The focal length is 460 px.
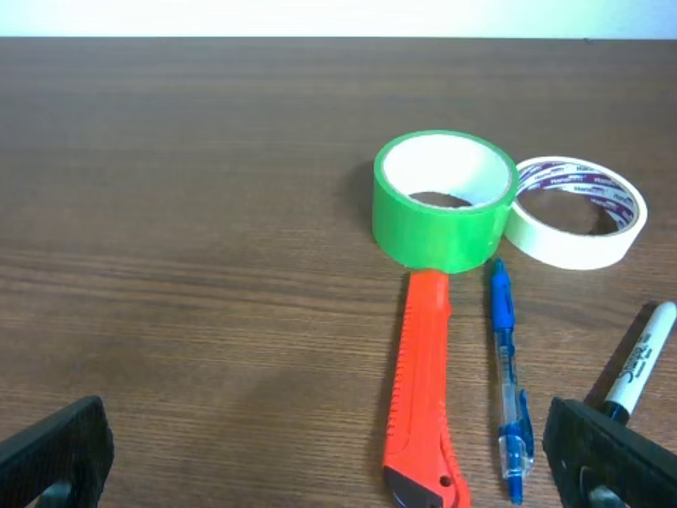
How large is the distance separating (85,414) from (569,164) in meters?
0.344

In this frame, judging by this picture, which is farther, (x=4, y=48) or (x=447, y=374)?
(x=4, y=48)

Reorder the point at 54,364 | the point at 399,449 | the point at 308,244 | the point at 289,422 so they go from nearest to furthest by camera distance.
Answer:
the point at 399,449, the point at 289,422, the point at 54,364, the point at 308,244

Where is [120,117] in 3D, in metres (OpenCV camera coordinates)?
(-0.212, -0.133, 0.440)

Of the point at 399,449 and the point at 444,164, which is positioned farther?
the point at 444,164

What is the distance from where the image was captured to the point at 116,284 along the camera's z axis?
293 millimetres

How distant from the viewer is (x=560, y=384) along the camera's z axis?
0.789ft

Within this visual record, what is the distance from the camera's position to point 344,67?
50.7cm

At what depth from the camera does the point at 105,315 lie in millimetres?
276

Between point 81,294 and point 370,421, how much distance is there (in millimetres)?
198

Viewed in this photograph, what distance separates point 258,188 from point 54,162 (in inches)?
7.42

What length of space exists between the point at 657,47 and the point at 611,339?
0.449 m

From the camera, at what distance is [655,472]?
0.066 meters

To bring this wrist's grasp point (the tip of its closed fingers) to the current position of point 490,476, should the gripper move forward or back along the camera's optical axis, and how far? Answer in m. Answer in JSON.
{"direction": "forward", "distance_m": 0.115}

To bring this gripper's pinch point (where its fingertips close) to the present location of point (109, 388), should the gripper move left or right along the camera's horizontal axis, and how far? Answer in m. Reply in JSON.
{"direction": "left", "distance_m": 0.121}

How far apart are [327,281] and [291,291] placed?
2.4cm

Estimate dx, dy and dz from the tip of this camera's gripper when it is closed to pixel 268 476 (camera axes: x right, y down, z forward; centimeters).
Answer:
(-3.1, 6.8, 11.6)

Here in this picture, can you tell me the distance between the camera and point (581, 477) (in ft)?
0.275

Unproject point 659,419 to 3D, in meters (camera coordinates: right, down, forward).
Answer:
(0.159, 0.082, 0.227)

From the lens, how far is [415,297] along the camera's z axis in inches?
10.67

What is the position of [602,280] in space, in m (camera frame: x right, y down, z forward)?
(0.167, 0.016, 0.289)

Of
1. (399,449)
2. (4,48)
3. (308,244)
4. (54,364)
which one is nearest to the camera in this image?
(399,449)

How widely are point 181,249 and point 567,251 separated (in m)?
0.254

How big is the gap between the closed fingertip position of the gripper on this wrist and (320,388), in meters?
0.151

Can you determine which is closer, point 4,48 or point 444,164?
point 444,164

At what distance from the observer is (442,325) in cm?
25.8

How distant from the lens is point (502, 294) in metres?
0.270
